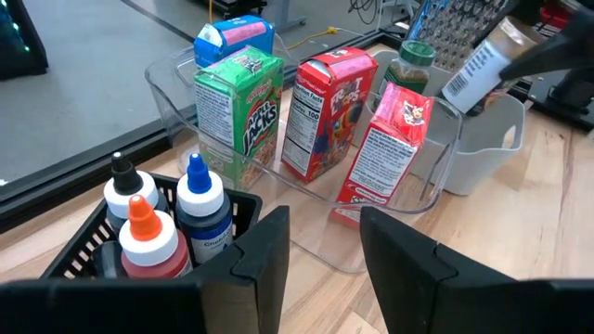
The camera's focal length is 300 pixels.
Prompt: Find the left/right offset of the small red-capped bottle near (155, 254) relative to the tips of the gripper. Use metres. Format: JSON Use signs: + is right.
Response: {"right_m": -0.085}

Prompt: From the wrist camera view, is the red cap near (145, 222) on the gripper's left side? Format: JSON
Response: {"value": true}

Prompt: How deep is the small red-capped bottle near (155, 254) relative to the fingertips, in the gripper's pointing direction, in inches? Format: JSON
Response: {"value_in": 1.3}

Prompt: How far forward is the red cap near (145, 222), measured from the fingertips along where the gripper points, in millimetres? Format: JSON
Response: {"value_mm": 34}

